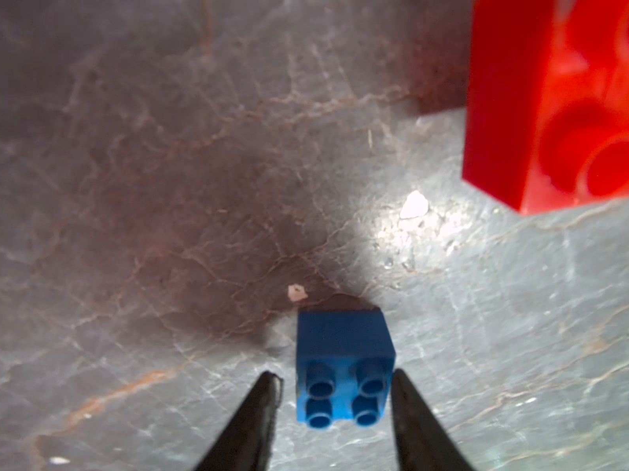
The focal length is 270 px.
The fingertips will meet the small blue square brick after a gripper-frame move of 0 cm to the right, 2 cm up and 0 cm back.
